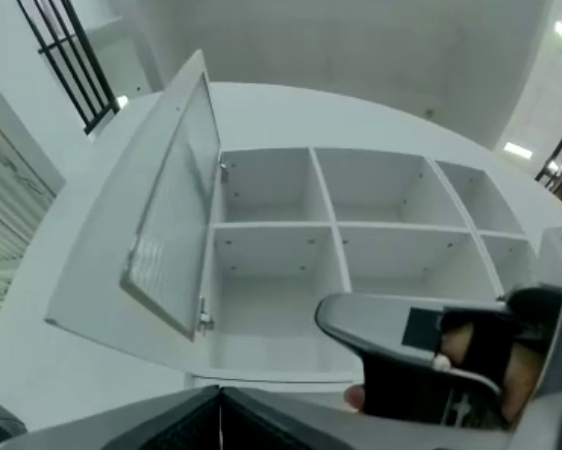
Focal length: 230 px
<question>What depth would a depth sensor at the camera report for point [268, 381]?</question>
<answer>Roughly 0.32 m</answer>
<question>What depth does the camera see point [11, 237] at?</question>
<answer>Roughly 1.62 m</answer>
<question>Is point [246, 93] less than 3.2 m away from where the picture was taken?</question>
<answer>Yes</answer>
